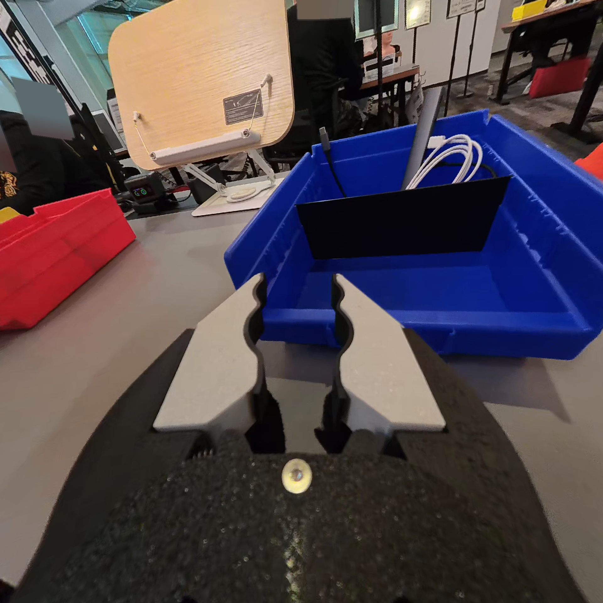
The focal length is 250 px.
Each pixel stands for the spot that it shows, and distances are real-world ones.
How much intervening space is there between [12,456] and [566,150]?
9.706 ft

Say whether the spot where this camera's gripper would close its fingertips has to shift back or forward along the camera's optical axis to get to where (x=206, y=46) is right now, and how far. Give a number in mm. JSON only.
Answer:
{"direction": "forward", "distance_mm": 262}

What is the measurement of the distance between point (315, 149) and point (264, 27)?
219 millimetres

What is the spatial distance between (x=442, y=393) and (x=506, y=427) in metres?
0.126

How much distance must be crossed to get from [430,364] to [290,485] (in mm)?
53

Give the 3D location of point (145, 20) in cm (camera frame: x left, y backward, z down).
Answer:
(26.5, -42.9, -47.6)

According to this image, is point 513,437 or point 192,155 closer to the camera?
point 513,437

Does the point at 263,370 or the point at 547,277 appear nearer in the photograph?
the point at 263,370

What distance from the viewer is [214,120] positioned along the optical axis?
0.439m

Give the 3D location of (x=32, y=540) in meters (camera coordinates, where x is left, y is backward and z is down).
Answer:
(0.175, -0.165, 0.155)

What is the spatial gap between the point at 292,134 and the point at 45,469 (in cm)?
195.9

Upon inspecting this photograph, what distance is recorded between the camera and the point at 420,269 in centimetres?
26.6

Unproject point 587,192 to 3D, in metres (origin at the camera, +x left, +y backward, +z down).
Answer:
(-0.158, -0.140, -0.060)

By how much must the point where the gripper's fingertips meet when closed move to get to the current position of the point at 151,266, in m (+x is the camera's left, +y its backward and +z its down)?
(0.256, -0.282, -0.045)

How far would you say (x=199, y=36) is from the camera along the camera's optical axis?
1.358 ft

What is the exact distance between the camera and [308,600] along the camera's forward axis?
0.036m

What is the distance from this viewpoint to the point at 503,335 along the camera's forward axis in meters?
0.143

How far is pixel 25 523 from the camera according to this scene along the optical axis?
174 mm

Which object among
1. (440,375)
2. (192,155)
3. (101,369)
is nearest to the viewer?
(440,375)

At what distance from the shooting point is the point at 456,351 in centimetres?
16.3

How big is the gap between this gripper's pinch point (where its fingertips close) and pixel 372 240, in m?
0.164

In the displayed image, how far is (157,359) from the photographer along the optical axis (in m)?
0.080

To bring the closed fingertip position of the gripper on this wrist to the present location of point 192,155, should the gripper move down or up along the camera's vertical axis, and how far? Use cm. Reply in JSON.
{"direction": "up", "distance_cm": 24.7}

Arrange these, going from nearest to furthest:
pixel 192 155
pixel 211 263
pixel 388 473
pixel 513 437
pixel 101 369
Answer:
pixel 388 473
pixel 513 437
pixel 101 369
pixel 211 263
pixel 192 155

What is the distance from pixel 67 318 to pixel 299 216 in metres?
0.372

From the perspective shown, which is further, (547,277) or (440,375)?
(547,277)

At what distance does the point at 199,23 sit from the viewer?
16.09 inches
